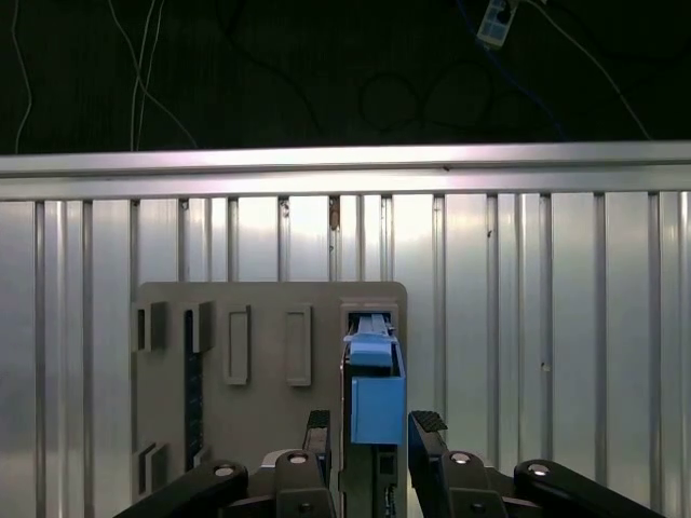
camera proximity point [641, 127] vs point [376, 237]:
Point [376, 237].
camera range to point [681, 406]:
314 millimetres.
farther object (point [320, 76] | point [458, 230]):
Point [320, 76].
Euclidean distance point [376, 237] to point [111, 144]:
1156 millimetres.
est. distance point [320, 76] to point [681, 406]:
1097 millimetres.
range to point [638, 452]:
315 millimetres.
distance camera to point [111, 144]:
1204 millimetres.
3D distance between point [641, 127] and point [638, 452]:
1107 millimetres.
